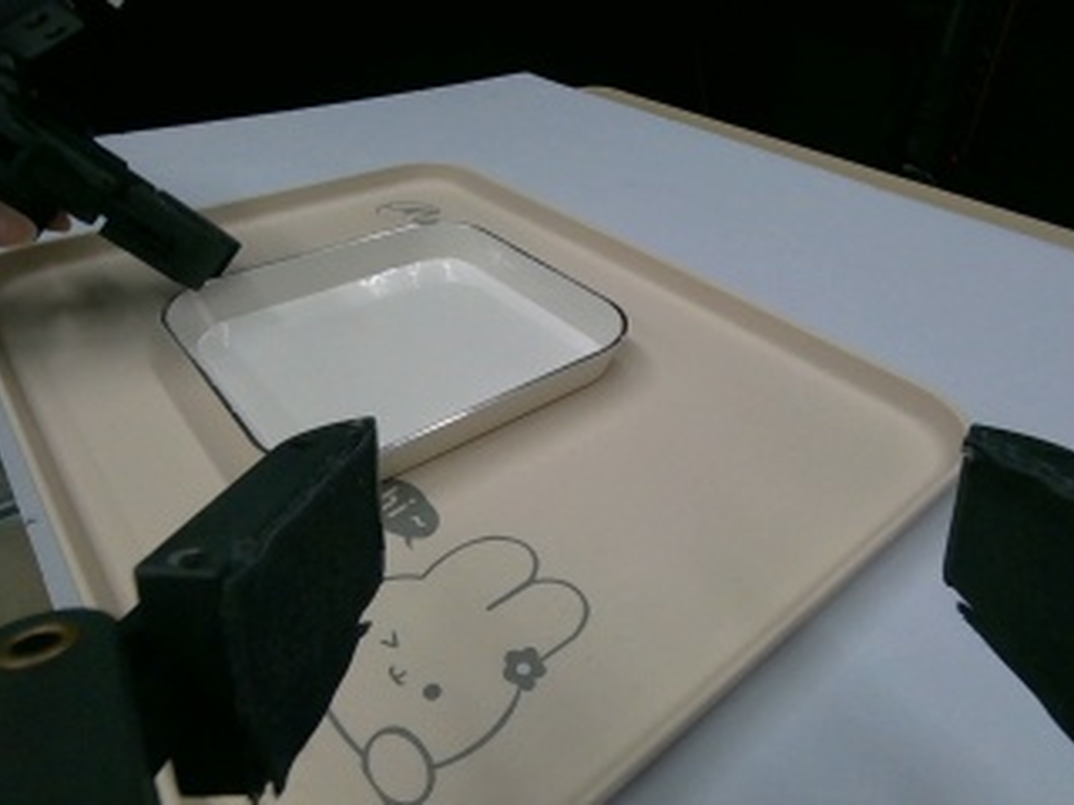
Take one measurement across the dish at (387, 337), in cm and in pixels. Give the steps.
Physical size ≈ 15.7 cm
Edge pixels: (227, 401), (591, 292)
Size in pixels = sqrt((591 - 227)^2 + (401 - 292)^2) = 380 px
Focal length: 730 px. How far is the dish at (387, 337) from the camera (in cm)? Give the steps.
Distance from the camera = focal length * physical size / size in pixels = 730 * 15.7 / 380 = 30.2 cm
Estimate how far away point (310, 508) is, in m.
0.076
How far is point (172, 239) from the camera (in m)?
0.293
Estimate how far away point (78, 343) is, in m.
0.306
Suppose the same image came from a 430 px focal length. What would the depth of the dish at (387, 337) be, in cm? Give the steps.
Distance from the camera = focal length * physical size / size in pixels = 430 * 15.7 / 380 = 17.8 cm
